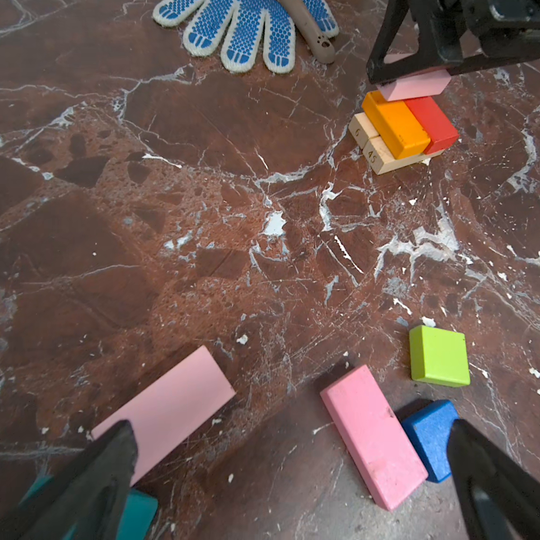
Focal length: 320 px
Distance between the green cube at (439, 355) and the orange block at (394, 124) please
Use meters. Close to 0.163 meters.
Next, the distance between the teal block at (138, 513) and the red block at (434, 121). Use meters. 0.306 meters
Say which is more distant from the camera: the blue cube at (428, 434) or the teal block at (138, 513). Looks like the blue cube.
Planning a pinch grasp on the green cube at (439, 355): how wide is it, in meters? About 0.035 meters.
